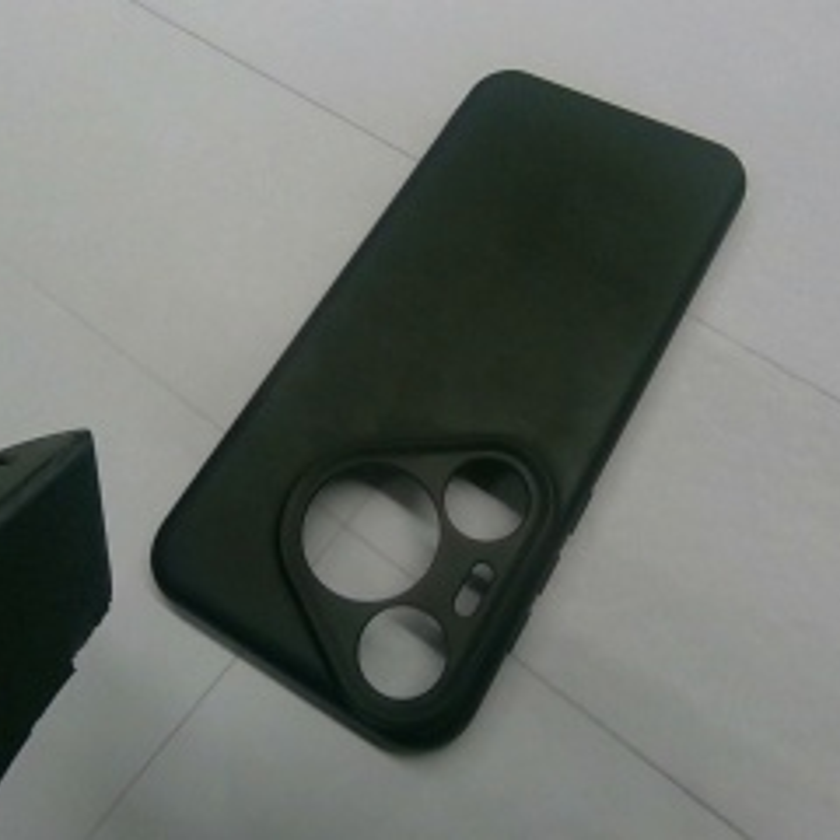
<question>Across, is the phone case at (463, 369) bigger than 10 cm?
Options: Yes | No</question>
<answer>No</answer>
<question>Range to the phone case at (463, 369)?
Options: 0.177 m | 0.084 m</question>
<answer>0.177 m</answer>
